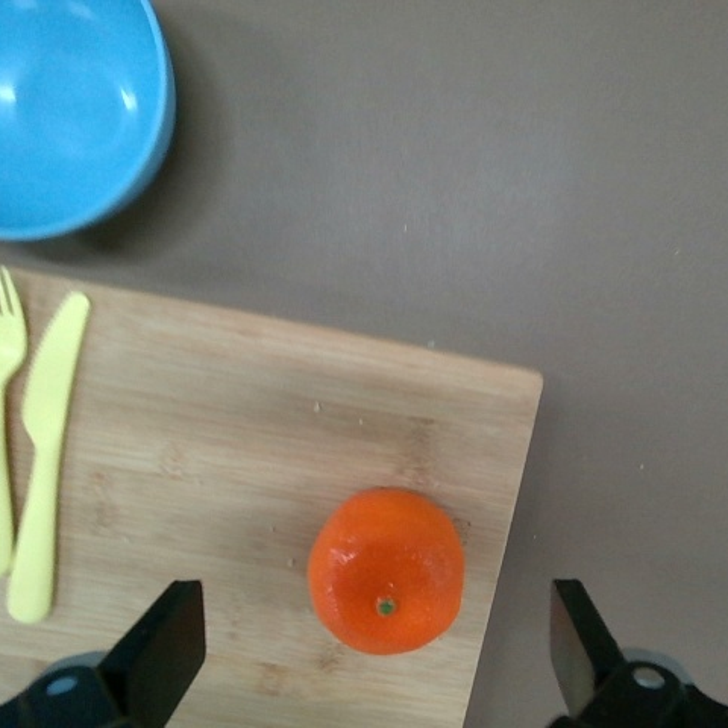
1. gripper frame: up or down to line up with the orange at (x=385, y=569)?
down
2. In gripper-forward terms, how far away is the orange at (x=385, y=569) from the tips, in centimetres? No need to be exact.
9 centimetres
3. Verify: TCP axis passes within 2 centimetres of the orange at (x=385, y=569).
no
